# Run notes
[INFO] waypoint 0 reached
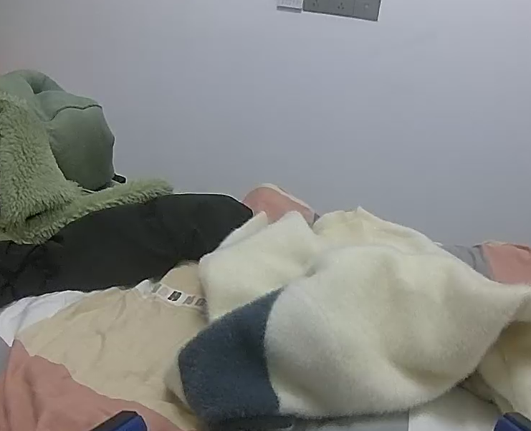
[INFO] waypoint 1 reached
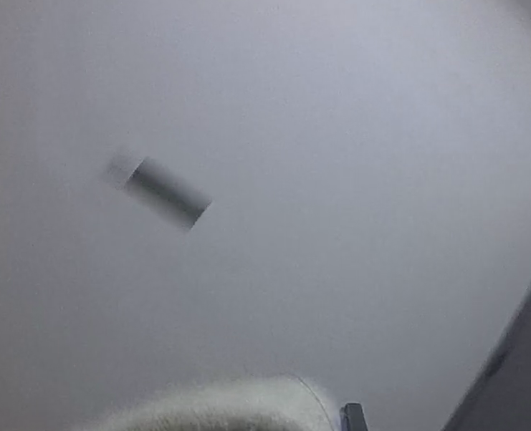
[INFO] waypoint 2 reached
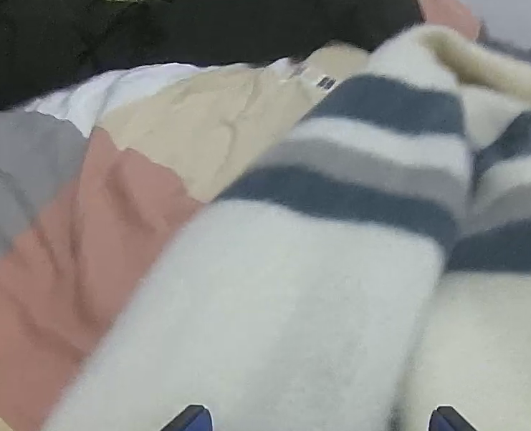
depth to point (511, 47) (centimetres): 65.3
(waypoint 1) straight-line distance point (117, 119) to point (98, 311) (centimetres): 61.3
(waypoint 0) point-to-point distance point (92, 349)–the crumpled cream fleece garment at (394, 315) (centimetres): 29.2
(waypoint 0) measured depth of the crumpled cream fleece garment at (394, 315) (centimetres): 44.6
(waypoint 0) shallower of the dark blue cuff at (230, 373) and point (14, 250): dark blue cuff at (230, 373)
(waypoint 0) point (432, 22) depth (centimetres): 170.3
